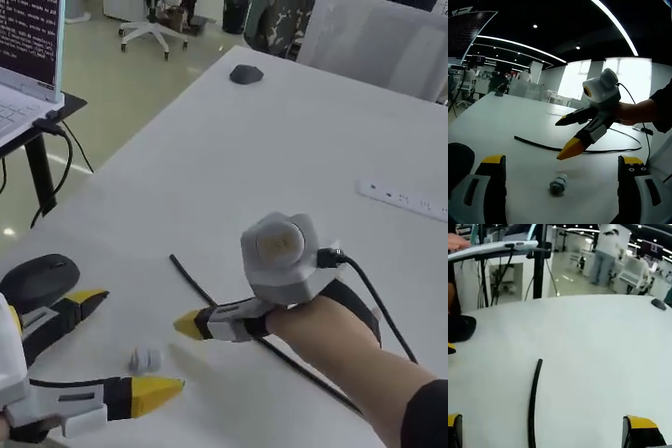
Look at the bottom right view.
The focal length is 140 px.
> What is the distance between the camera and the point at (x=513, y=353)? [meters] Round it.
0.21 m
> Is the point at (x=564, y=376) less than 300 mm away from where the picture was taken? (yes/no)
yes
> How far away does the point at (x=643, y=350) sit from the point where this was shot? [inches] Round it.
11 in
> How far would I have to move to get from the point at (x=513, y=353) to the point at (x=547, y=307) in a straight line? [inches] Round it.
7 in
